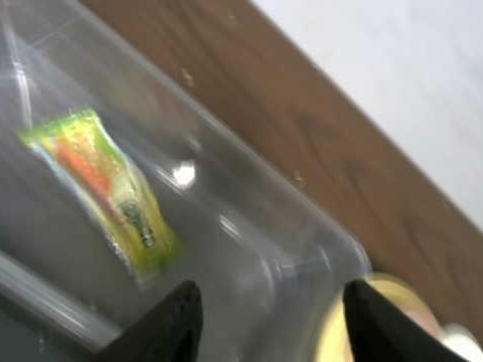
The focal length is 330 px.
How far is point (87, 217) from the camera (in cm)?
23.9
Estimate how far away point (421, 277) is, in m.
0.40
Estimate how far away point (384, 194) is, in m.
0.42
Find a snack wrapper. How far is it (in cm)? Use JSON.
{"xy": [71, 142], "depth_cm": 23.7}
